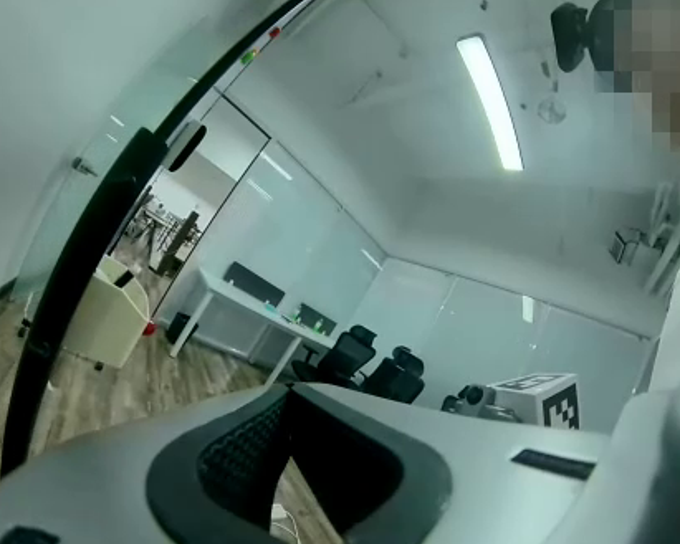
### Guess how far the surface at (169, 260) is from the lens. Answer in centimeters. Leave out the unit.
341.2

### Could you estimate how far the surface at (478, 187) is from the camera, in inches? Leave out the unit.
129.6

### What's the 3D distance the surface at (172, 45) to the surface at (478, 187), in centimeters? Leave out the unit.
373.8

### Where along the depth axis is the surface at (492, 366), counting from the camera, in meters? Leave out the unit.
2.422

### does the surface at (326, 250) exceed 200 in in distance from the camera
nope

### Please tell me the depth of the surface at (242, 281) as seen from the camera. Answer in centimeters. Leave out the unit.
254.2

